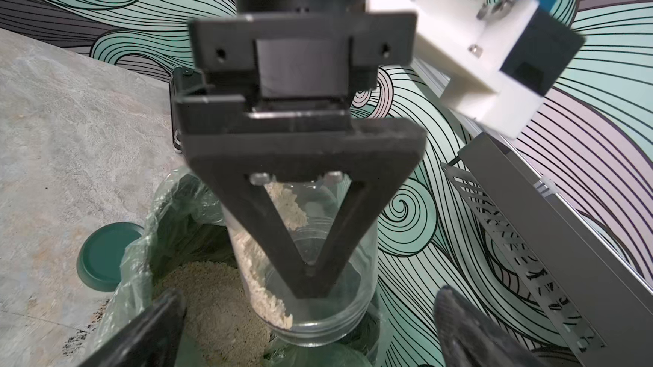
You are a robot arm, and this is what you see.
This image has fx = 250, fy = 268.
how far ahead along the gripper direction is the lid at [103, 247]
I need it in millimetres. 185 mm
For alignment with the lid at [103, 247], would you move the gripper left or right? left
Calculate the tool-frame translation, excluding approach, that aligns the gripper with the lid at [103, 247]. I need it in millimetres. 270 mm left, 164 mm down
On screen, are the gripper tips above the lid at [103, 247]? no
